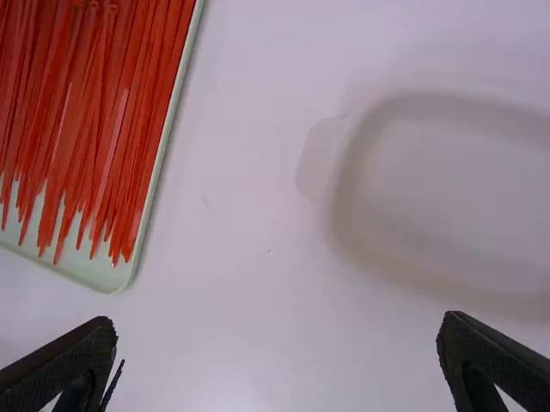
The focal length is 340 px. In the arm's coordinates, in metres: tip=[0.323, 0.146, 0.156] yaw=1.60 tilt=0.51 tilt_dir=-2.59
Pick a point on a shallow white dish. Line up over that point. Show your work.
Shallow white dish: pixel (438, 193)
Going straight down, the gripper lands at: (341, 248)
Gap right in the image ≈ 0.073 m
Gap up in the image ≈ 0.044 m
Image right, in the arm's axes = (cos(yaw), sin(yaw)) = (cos(1.60), sin(1.60)) = (-0.029, 1.000)
Image up, in the arm's axes = (-sin(yaw), cos(yaw)) = (-1.000, -0.029)
Move = gap right · image right + gap up · image up = 0.073 · (-0.029, 1.000) + 0.044 · (-1.000, -0.029) = (-0.046, 0.072) m
Goal = tip + move = (0.323, 0.146) + (-0.046, 0.072) = (0.277, 0.218) m
Length of the move = √((-0.046)² + 0.072²) = 0.085 m
Lined up to begin with (within 0.02 m)? 0.085 ≥ 0.02, so no
